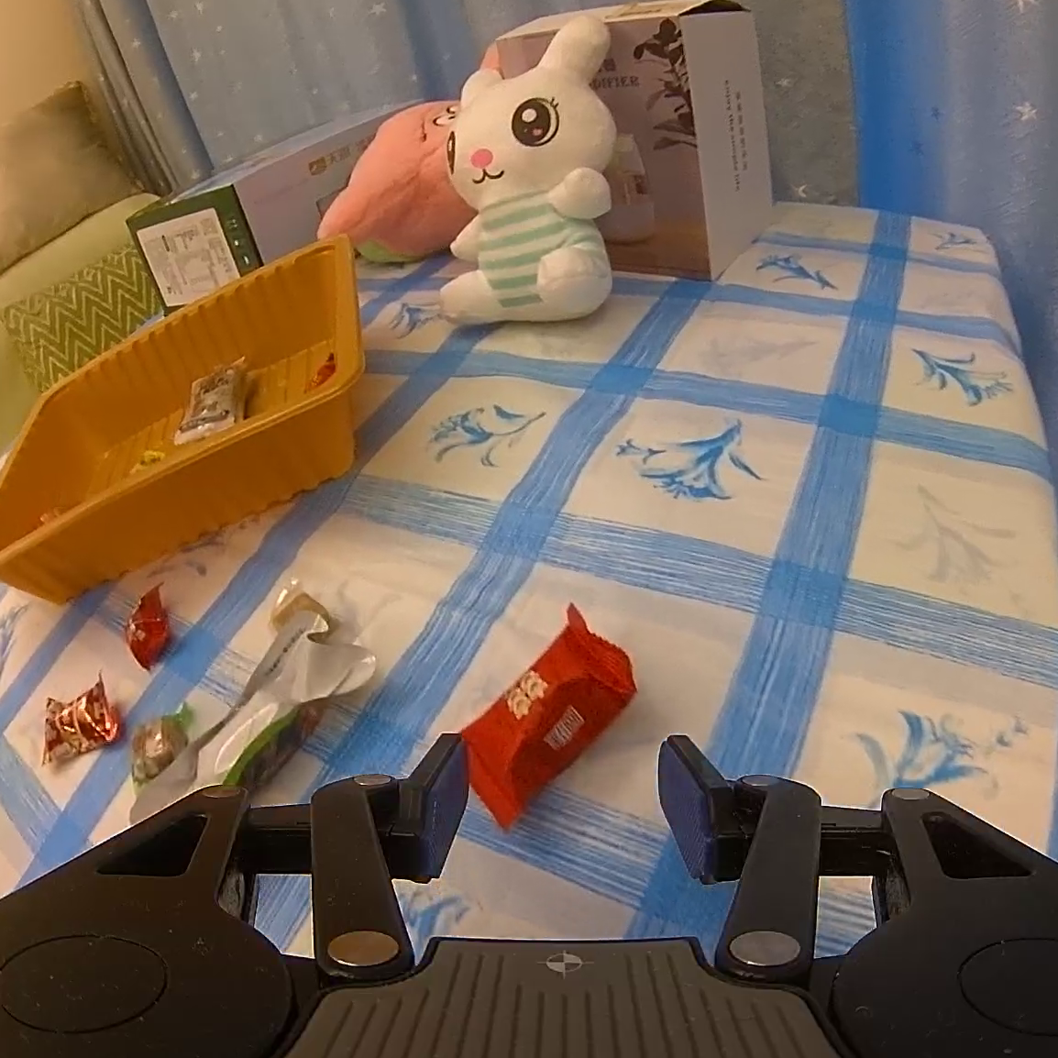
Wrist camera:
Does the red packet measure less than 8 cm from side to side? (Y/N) Y
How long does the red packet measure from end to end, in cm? It measures roughly 6.1 cm.
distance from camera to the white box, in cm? Depth: 34.5 cm.
